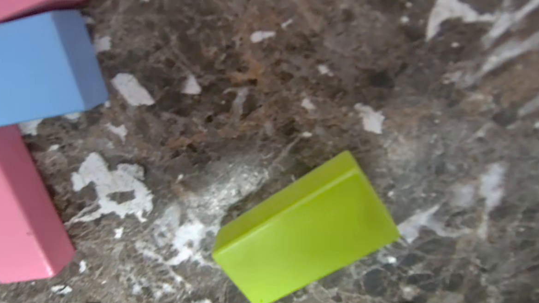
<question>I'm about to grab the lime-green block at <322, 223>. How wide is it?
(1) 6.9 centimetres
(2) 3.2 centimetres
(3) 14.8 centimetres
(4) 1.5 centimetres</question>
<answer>2</answer>
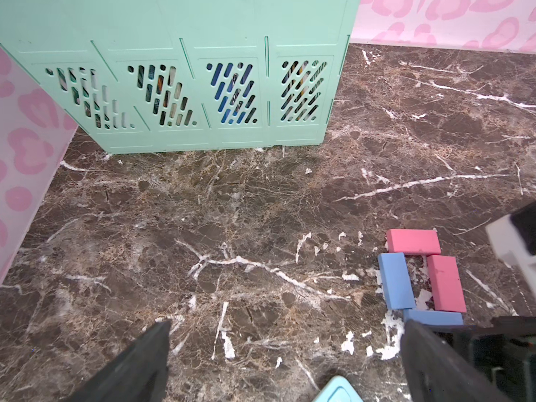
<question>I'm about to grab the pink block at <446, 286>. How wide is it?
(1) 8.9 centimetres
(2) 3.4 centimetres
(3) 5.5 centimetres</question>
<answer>2</answer>
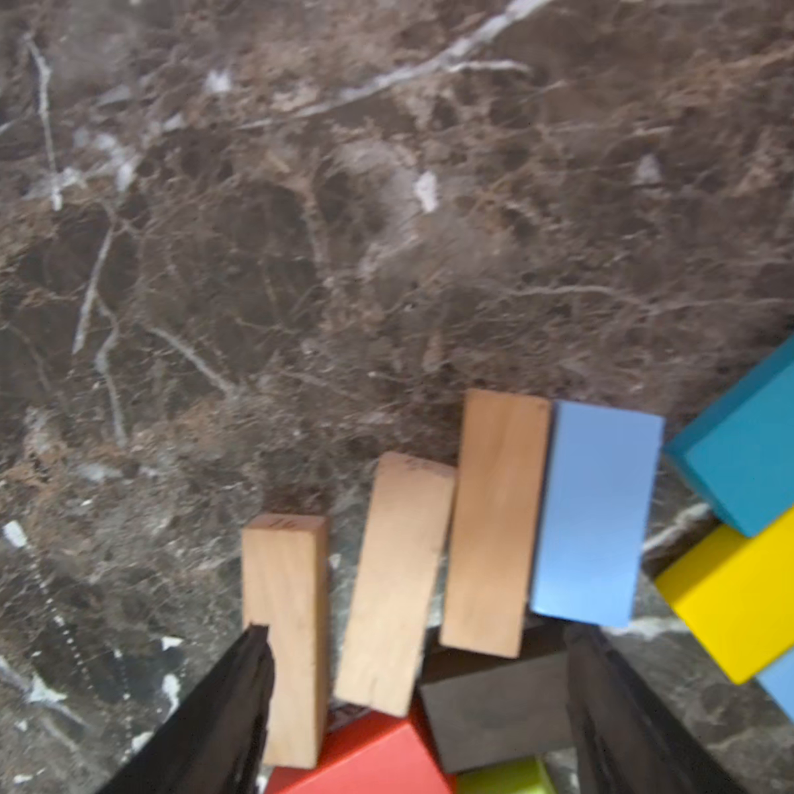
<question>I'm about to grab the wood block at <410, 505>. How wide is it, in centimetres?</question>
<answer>2.4 centimetres</answer>
